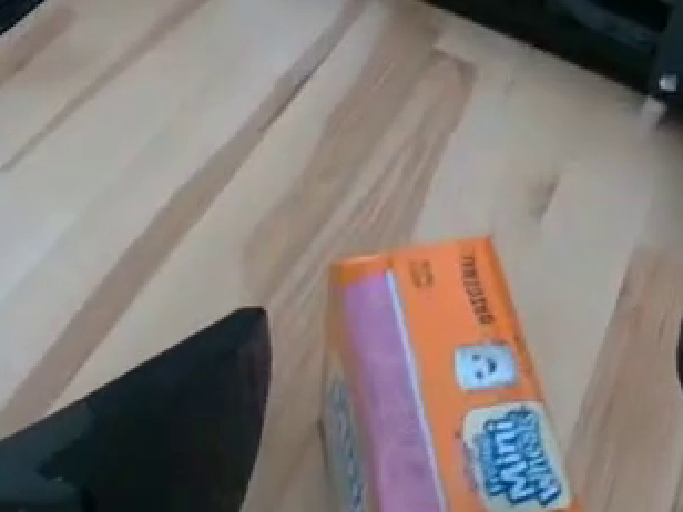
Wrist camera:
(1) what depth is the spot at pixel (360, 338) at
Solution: 15.9 cm.
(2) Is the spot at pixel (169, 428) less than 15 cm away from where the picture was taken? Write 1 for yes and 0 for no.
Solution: 1
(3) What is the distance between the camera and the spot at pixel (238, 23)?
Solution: 37.4 cm.
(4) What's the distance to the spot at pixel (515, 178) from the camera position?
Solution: 33.5 cm.
